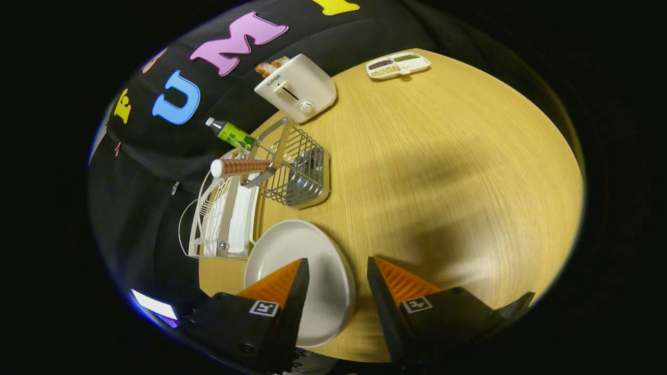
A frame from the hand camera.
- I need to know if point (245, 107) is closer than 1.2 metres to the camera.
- Yes.
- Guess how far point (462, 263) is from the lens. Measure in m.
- About 0.112 metres.
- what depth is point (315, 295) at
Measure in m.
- About 0.167 metres.
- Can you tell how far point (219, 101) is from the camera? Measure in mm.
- About 493 millimetres.
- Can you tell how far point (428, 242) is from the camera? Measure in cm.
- About 14.1 centimetres.
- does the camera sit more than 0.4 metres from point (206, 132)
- Yes.
